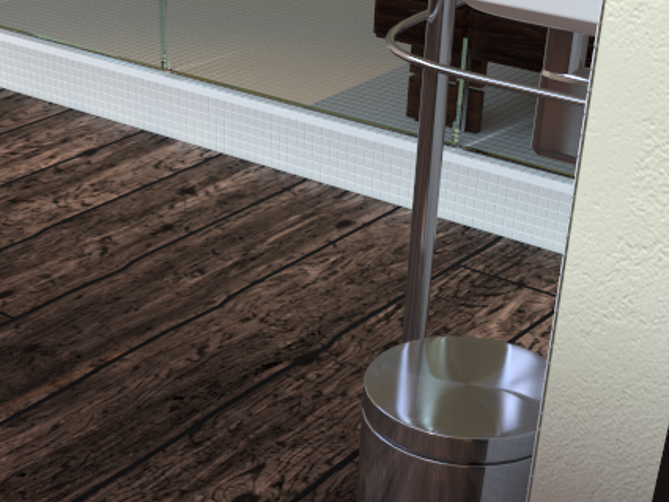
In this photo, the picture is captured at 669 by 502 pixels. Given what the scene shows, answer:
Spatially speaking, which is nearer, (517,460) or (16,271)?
(517,460)

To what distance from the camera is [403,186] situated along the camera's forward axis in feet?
8.41

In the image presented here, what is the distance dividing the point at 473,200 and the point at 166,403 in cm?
78

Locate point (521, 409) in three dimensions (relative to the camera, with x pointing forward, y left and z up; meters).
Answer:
(1.42, -0.19, -0.16)

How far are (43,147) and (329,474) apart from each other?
1.28 m

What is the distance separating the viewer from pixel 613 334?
1.18m

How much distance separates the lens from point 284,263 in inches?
92.7

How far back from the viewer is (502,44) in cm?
236

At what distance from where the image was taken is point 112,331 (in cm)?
212

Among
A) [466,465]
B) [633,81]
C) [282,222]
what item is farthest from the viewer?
[282,222]

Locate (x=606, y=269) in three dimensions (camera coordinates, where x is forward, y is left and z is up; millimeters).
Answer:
(1155, -221, -16)

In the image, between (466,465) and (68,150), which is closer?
(466,465)

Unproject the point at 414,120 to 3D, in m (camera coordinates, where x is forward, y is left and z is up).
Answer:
(2.53, -0.14, 0.23)

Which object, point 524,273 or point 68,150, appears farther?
point 68,150

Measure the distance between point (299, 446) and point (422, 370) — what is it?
1.37 ft

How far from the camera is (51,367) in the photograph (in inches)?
79.4

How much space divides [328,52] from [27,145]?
67 cm

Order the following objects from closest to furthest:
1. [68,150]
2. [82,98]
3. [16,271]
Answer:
[16,271] < [68,150] < [82,98]

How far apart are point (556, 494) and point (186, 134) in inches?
66.9

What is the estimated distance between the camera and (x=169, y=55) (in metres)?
2.83

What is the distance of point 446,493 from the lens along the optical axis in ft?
4.61

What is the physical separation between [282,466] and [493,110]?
0.87 meters

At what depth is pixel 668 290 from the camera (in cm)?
113
